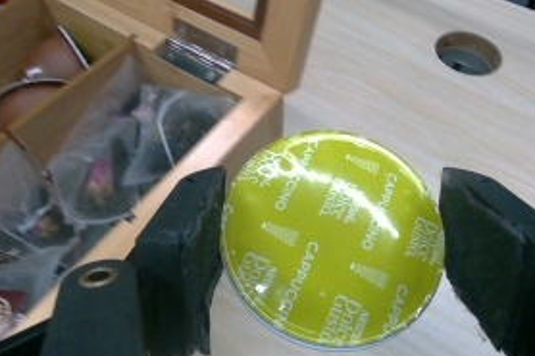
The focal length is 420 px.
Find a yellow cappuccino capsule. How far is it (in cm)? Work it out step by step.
Location: (331, 247)
Edge pixels: (222, 240), (443, 240)
Apparent span = 443 - 222 = 221 px
Real span: about 4.5 cm
Distance = focal length * real span / apparent span = 420 * 4.5 / 221 = 8.6 cm
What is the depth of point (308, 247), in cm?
8.0
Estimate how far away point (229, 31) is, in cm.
18.5
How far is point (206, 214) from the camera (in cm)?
7.7
